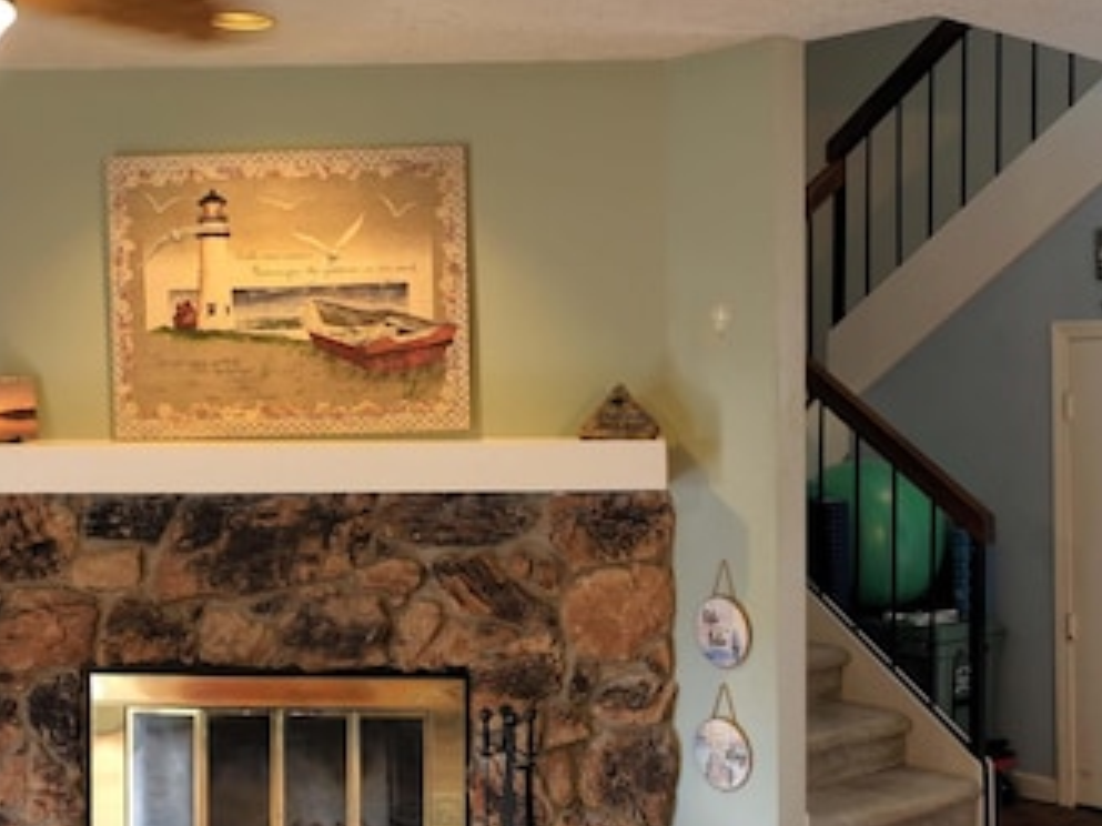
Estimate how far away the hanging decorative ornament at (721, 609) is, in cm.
348.8
